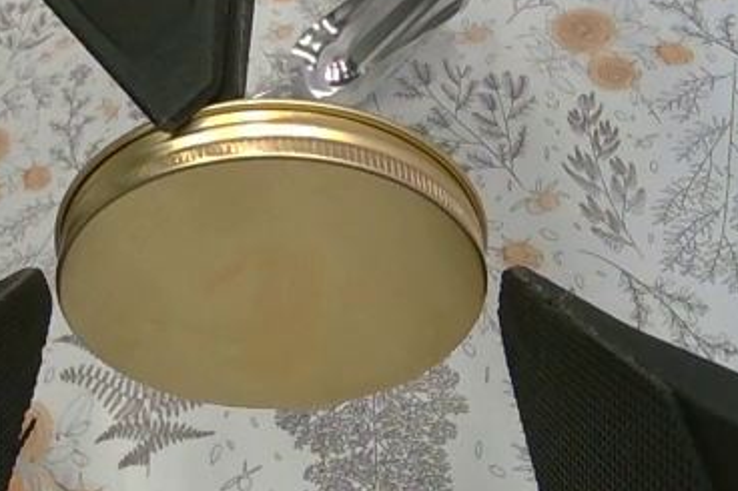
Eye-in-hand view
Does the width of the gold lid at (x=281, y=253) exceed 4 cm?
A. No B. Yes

B.

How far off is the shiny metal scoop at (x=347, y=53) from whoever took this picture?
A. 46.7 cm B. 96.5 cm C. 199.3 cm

A.

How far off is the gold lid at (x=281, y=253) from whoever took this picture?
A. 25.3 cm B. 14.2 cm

B.

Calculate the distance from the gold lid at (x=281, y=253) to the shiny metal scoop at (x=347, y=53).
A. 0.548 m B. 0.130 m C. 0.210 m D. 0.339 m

D.

